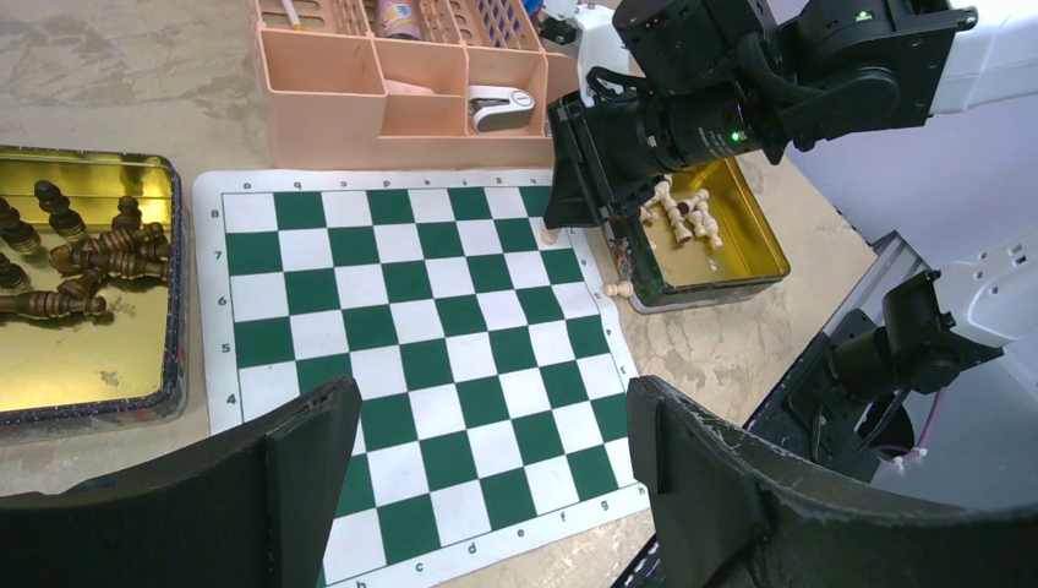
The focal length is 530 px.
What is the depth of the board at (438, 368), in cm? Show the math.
Real span ≈ 33.4 cm
Endpoints: (206, 388), (630, 353)
Span in pixels = √((630 − 206)² + (388 − 353)²) = 425 px
Depth = focal length × real span / span in pixels = 530 × 33.4 / 425 = 41.7 cm
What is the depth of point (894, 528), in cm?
4.7
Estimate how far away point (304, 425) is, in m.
0.108
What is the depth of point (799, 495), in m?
0.068
